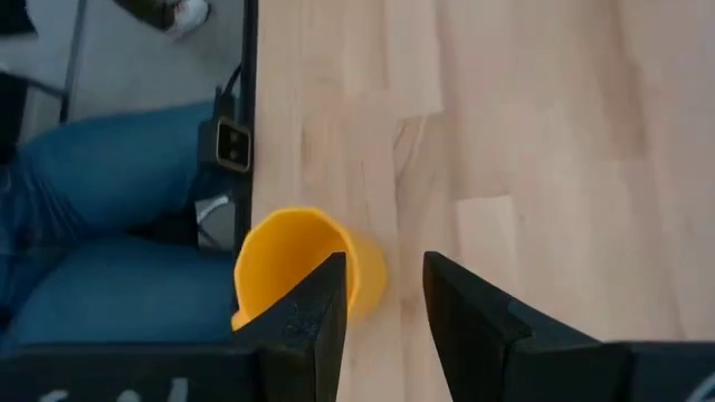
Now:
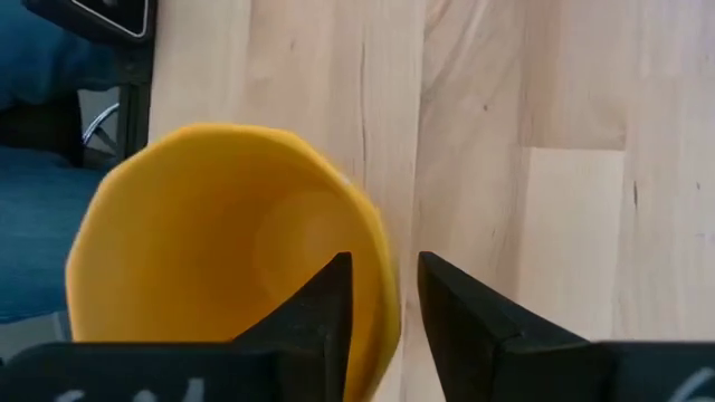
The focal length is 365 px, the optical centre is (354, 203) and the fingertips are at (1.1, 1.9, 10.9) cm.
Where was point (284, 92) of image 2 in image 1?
[322, 190]
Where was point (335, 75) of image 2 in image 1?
[348, 177]
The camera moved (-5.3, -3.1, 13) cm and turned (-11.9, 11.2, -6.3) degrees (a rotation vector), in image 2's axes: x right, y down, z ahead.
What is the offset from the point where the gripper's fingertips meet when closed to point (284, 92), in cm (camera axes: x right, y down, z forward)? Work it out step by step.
Match in image 1: (322, 190)
Lens distortion: small
Corrected for the turn = (322, 190) rotated by (11.9, -11.2, 6.3) degrees = (252, 102)
Parallax in x = 252 - 284 = -32 px
Pixels from centre = 252 - 354 = -102 px
Depth = (focal length * move right - pixels from centre * move ahead) / parallax = (365 * (-5.3) - (-102) * 13) / (-32) = (-1934.5 - (-1326)) / (-32) = -608.5 / (-32) = 19.0 cm
Right of the camera = (x - centre x) * depth / focal length = (284 - 354) * 19.0 / 365 = -3.6 cm
Down from the camera = (y - centre y) * depth / focal length = (92 - 203) * 19.0 / 365 = -5.8 cm
From the fingertips = (right, down, depth) - fingertips = (-3.6, -5.8, 19.0) - (1.1, 1.9, 10.9) = (-4.7, -7.7, 8.1) cm
Would the fingertips close on that exact spot? no
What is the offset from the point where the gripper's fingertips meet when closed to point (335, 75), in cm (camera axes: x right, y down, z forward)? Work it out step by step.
Match in image 1: (348, 177)
Lens distortion: small
Corrected for the turn = (348, 177) rotated by (11.9, -11.2, 6.3) degrees = (281, 92)
Parallax in x = 281 - 335 = -54 px
Pixels from centre = 281 - 354 = -73 px
Depth = (focal length * move right - pixels from centre * move ahead) / parallax = (365 * (-5.3) - (-73) * 13) / (-54) = (-1934.5 - (-949)) / (-54) = -985.5 / (-54) = 18.2 cm
Right of the camera = (x - centre x) * depth / focal length = (335 - 354) * 18.2 / 365 = -0.9 cm
Down from the camera = (y - centre y) * depth / focal length = (75 - 203) * 18.2 / 365 = -6.4 cm
From the fingertips = (right, down, depth) - fingertips = (-0.9, -6.4, 18.2) - (1.1, 1.9, 10.9) = (-2.0, -8.3, 7.3) cm
Would the fingertips close on that exact spot? no
